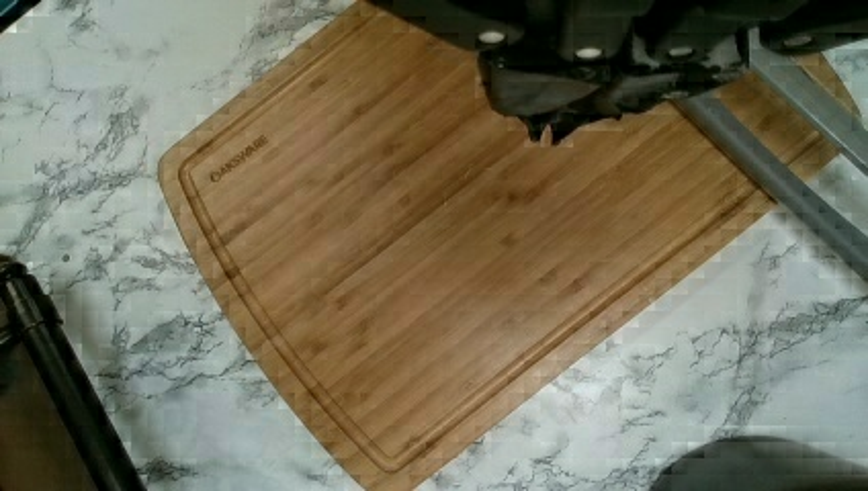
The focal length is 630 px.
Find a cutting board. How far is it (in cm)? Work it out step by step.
Pixel: (441, 277)
Edges: (320, 36), (575, 361)
Size in the image = √((575 − 320)² + (361 − 36)²) = 413 px
Real size ≈ 29.7 cm
Depth = focal length × real size ÷ size in the image = 630 × 29.7 ÷ 413 = 45.3 cm
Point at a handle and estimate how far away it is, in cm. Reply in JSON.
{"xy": [776, 174], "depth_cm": 38.8}
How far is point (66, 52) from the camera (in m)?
0.508
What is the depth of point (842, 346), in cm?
39.9
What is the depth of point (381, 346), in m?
0.425
